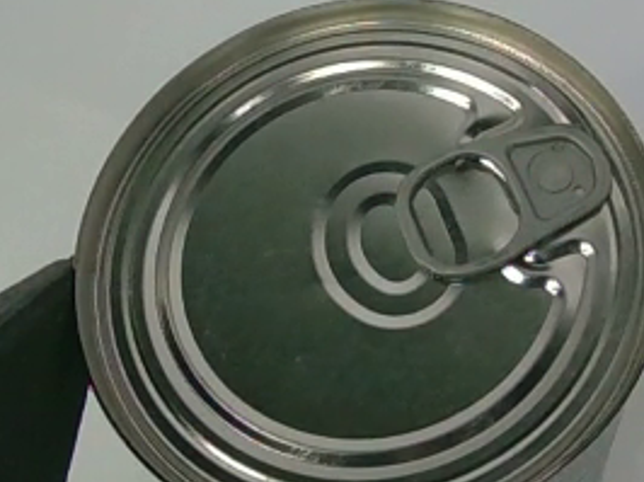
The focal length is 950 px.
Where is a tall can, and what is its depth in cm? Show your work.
Position in the image: (374, 241)
Endpoints: (115, 151), (622, 404)
Size in pixels = sqrt((622 - 115)**2 + (404 - 151)**2) = 567 px
Physical size ~ 7.7 cm
Distance = focal length * physical size / size in pixels = 950 * 7.7 / 567 = 12.9 cm
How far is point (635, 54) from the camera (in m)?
0.271
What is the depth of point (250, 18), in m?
0.302
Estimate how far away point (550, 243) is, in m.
0.123
